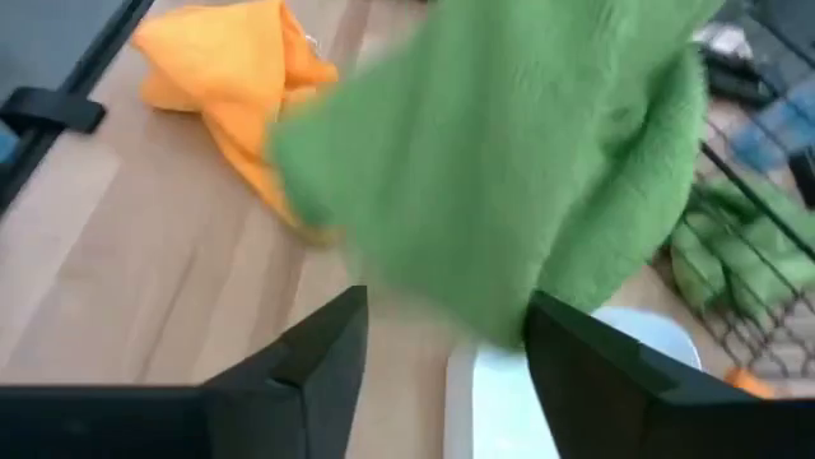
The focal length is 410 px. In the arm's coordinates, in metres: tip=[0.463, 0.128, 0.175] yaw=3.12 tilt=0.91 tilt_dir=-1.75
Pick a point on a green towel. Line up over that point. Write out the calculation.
Green towel: pixel (490, 158)
Spot straight below the gripper: (445, 305)
Error right in the picture ≈ 0.004 m
Error up in the picture ≈ 0.028 m
Picture right, in the arm's axes = (cos(yaw), sin(yaw)) = (cos(3.12), sin(3.12)) = (-1.000, 0.022)
Picture up, in the arm's axes = (-sin(yaw), cos(yaw)) = (-0.022, -1.000)
Move = error right * picture right + error up * picture up = 0.004 * (-1.000, 0.022) + 0.028 * (-0.022, -1.000) = (-0.005, -0.028) m
New position = tip + move = (0.463, 0.128) + (-0.005, -0.028) = (0.458, 0.100) m
Length of the move = sqrt((-0.005)^2 + (-0.028)^2) = 0.028 m
Lined up to begin with (within 0.02 m)? 0.028 >= 0.02, so no
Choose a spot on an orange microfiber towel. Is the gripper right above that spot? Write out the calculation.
Orange microfiber towel: pixel (236, 64)
Spot straight below the gripper: (445, 305)
Error right in the picture ≈ -0.114 m
Error up in the picture ≈ 0.209 m
Picture right, in the arm's axes = (cos(yaw), sin(yaw)) = (cos(3.12), sin(3.12)) = (-1.000, 0.022)
Picture up, in the arm's axes = (-sin(yaw), cos(yaw)) = (-0.022, -1.000)
Move = error right * picture right + error up * picture up = -0.114 * (-1.000, 0.022) + 0.209 * (-0.022, -1.000) = (0.109, -0.212) m
New position = tip + move = (0.463, 0.128) + (0.109, -0.212) = (0.572, -0.084) m
Length of the move = sqrt(0.109^2 + (-0.212)^2) = 0.238 m
Lined up (within 0.02 m)? 0.238 >= 0.02, so no
